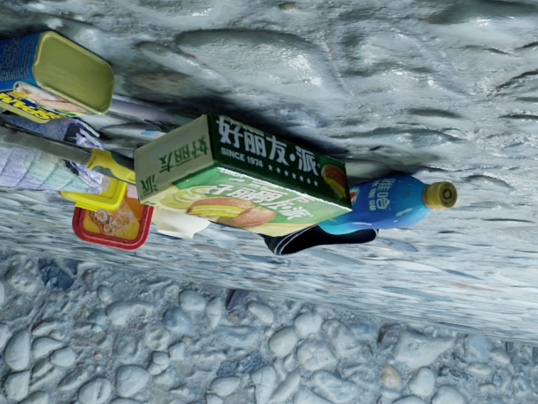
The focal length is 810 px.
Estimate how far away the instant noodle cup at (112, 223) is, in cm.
124.8
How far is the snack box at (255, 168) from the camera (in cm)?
87.8
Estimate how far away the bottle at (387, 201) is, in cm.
96.4
